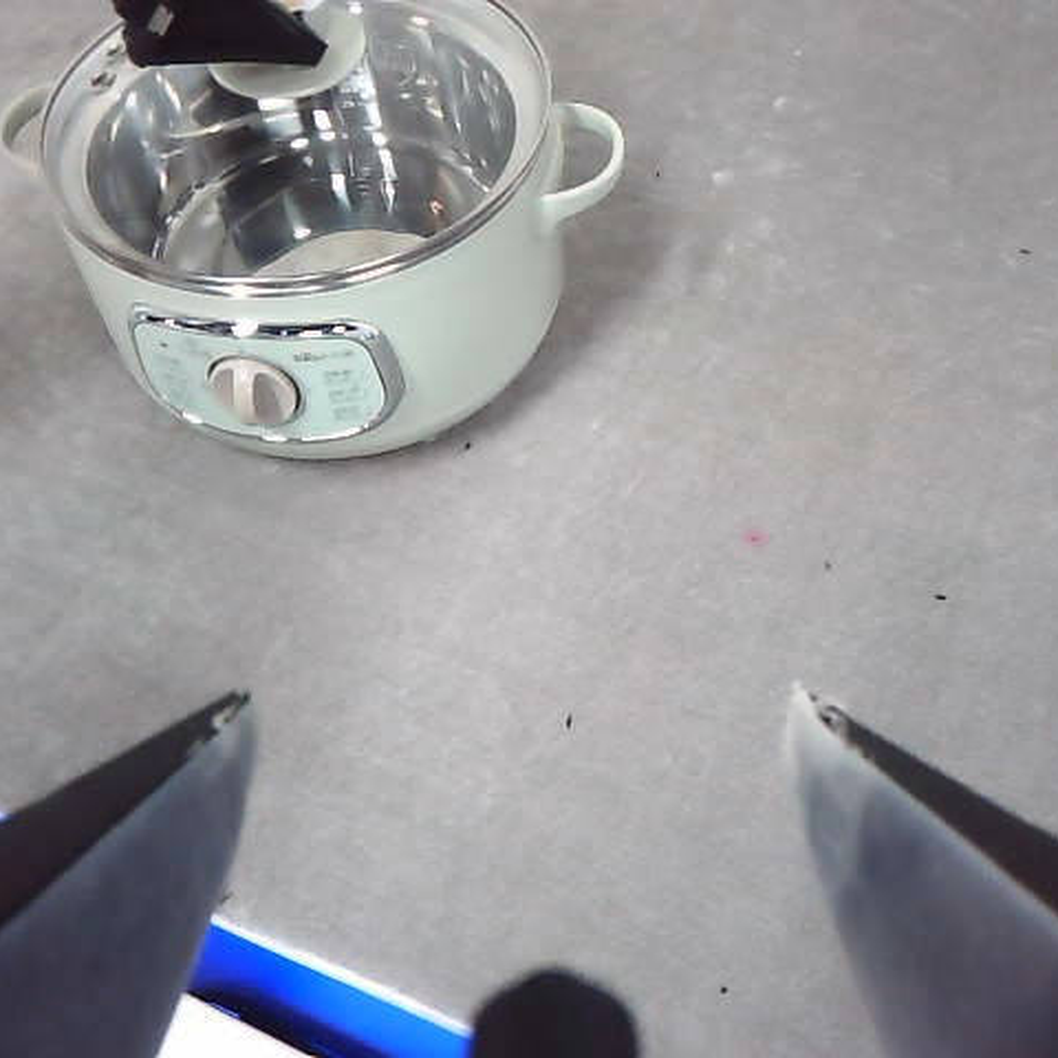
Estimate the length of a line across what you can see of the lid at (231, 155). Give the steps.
True size: about 23.3 cm
Opposite edges: (49, 179), (546, 116)
Size in pixels = sqrt((546 - 49)^2 + (179 - 116)^2) = 501 px
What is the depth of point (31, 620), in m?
0.486
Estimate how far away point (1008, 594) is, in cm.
46.8
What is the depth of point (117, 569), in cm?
49.9
